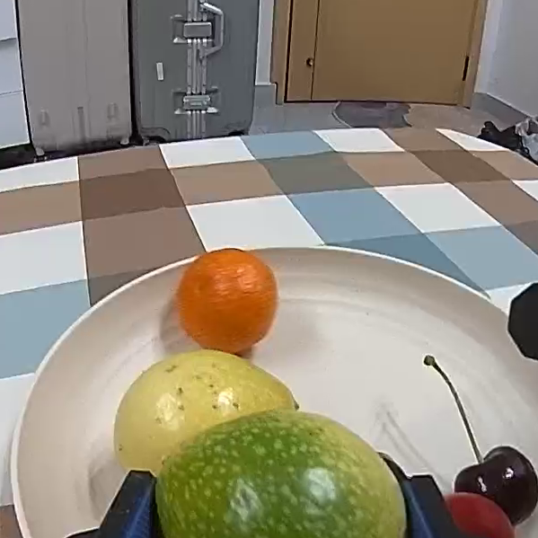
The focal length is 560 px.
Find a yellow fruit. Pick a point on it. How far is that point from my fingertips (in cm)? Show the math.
Where the fingertips would meet: pixel (278, 485), depth ≈ 13.1 cm
Yellow fruit: pixel (196, 404), depth ≈ 14.1 cm
Forward = object depth − fingertip depth = 14.1 − 13.1 = 1.0 cm
Right of the fingertips ≈ -2.1 cm
Down from the fingertips ≈ -1.8 cm
Straight-line distance = √(forward² + right² + down²) = √(1.0² + (-2.1)² + (-1.8)²) = 2.9 cm
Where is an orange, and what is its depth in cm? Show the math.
Location: (228, 300)
Edges: (176, 289), (277, 310)
Span in the image = √((277 − 176)² + (310 − 289)²) = 103 px
True span ≈ 4.0 cm
Distance = focal length × true span / span in the image = 560 × 4.0 / 103 = 21.7 cm
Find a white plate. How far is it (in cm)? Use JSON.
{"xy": [383, 317], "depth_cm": 24.5}
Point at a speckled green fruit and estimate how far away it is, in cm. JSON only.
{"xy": [279, 519], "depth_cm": 9.6}
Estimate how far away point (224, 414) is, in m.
0.141
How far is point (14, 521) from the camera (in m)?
0.163
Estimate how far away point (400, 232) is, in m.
0.324
